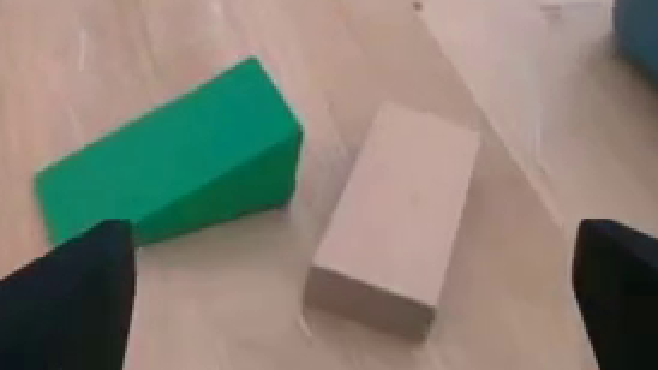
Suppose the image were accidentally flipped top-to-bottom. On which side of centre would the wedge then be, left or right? Left
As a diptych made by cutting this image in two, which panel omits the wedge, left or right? Right
